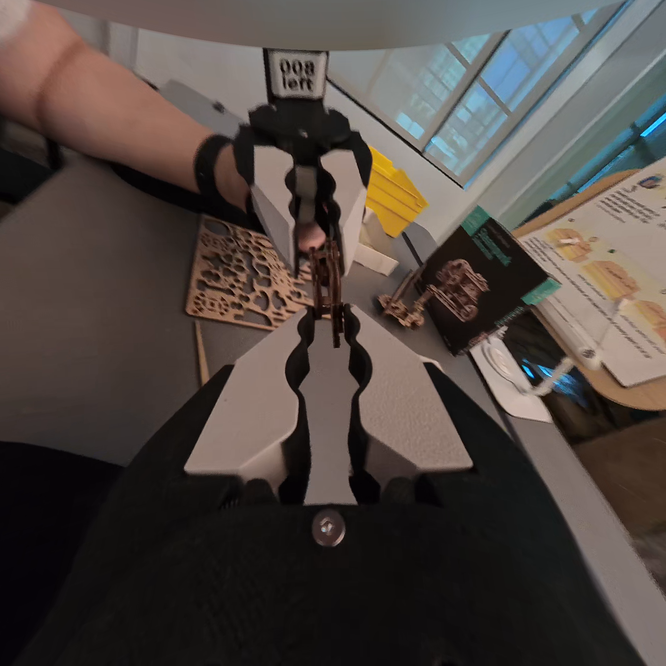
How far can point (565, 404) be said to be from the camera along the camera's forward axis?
8.082ft

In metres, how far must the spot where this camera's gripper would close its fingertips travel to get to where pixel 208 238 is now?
0.232

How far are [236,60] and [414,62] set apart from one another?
4.745 feet

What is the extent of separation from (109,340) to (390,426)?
21.2 centimetres

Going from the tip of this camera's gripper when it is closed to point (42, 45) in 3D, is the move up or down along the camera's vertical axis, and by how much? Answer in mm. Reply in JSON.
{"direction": "up", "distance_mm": 241}

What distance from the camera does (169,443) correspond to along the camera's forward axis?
0.069 meters

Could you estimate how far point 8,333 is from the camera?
0.168 meters

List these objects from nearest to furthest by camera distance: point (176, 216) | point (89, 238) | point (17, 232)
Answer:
1. point (17, 232)
2. point (89, 238)
3. point (176, 216)

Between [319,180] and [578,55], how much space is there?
395.5 cm

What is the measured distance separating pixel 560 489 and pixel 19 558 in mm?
540

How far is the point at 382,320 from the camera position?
1.355 ft

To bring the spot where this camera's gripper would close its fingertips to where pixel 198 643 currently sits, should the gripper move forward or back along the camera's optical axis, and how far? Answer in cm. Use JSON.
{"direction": "back", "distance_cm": 11.5}

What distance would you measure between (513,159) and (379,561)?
4.002 meters

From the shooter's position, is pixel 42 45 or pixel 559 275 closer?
pixel 42 45

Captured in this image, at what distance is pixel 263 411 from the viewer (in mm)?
78

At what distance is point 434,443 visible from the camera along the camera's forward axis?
0.226 feet

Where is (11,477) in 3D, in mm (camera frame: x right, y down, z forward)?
(-140, 63, 121)

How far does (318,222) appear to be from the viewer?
0.710 ft

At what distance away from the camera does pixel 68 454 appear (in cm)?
14.1

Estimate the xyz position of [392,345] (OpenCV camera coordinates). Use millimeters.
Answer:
(22, 5, 104)

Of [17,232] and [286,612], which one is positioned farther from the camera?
[17,232]

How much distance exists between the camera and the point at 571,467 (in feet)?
1.470

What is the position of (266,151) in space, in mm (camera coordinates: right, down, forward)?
(-44, -120, 185)

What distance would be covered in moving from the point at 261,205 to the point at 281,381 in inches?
4.71

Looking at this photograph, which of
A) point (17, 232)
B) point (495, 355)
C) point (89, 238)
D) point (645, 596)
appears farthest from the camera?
point (495, 355)

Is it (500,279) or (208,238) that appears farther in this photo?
(500,279)

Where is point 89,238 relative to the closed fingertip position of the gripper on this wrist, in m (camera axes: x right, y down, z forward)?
(-0.205, -0.067, 0.084)
